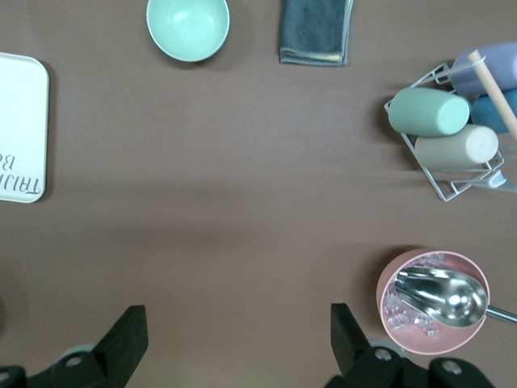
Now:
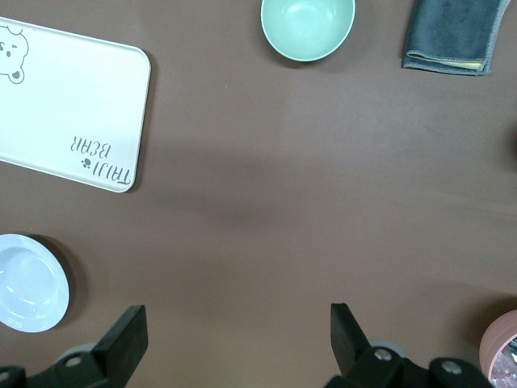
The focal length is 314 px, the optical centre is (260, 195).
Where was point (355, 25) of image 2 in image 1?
[234, 27]
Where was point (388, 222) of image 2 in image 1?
[289, 198]
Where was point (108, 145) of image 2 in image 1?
[12, 156]
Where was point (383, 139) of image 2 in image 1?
[273, 125]
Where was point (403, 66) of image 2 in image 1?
[280, 61]
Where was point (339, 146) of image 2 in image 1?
[237, 135]
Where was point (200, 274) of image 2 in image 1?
[124, 272]
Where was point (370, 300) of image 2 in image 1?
[284, 270]
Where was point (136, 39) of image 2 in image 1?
[29, 49]
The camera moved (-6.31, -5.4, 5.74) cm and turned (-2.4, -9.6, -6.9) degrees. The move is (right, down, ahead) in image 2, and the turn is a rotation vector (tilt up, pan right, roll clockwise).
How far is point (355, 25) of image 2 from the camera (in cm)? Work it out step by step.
In image 1: (234, 27)
Lens distortion: small
With the camera's turn undone = (234, 27) rotated by (2.4, 9.6, 6.9) degrees = (308, 10)
Shift in x = 308 - 355 = -47 px
Pixels from centre = 308 - 260 = 48 px
Depth = (focal length × move right - pixels from centre × move ahead) / shift = (314 × (-6.31) - 48 × 5.74) / (-47) = (-1981.34 - 275.52) / (-47) = -2256.86 / (-47) = 48.0 cm
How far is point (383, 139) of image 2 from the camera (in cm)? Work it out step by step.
In image 1: (273, 125)
Lens distortion: small
With the camera's turn undone = (273, 125) rotated by (2.4, 9.6, 6.9) degrees = (336, 115)
Shift in x = 336 - 383 = -47 px
Pixels from centre = 336 - 260 = 76 px
Depth = (focal length × move right - pixels from centre × move ahead) / shift = (314 × (-6.31) - 76 × 5.74) / (-47) = (-1981.34 - 436.24) / (-47) = -2417.58 / (-47) = 51.4 cm
